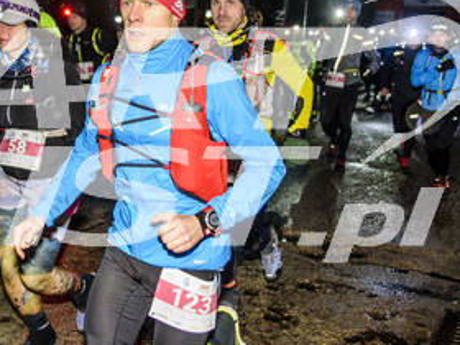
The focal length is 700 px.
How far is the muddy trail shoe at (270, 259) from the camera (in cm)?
402.0
